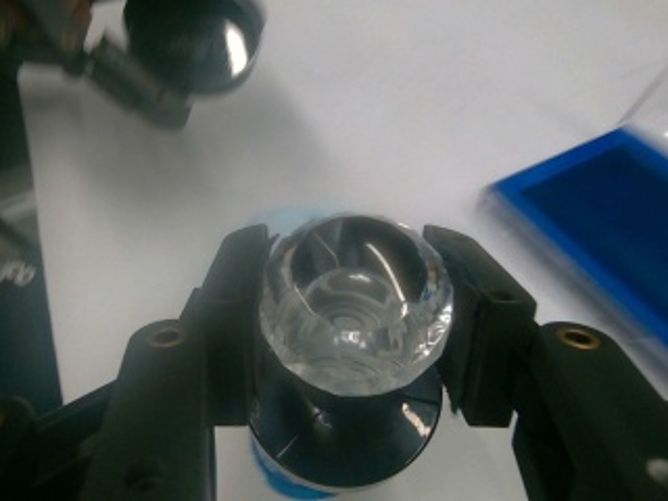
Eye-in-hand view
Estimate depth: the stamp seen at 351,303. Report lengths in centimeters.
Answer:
About 8.0 cm from the camera.
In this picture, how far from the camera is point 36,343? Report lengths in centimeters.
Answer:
It's roughly 22.7 cm from the lens.
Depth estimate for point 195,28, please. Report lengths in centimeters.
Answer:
18.0 cm, roughly.
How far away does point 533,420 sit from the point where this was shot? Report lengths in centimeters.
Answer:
Roughly 7.1 cm from the viewpoint.
